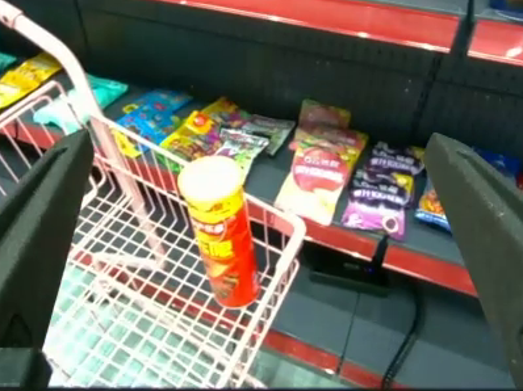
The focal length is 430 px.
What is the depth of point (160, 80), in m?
1.101
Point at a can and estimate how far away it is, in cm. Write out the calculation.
Position in the image: (220, 231)
Opposite edges: (194, 235), (250, 228)
Apparent size = √((250 − 194)² + (235 − 228)²) = 56 px
Physical size ≈ 6.4 cm
Depth = focal length × physical size ÷ apparent size = 430 × 6.4 ÷ 56 = 49.1 cm
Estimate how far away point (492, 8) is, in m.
0.484
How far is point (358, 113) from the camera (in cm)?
94.1
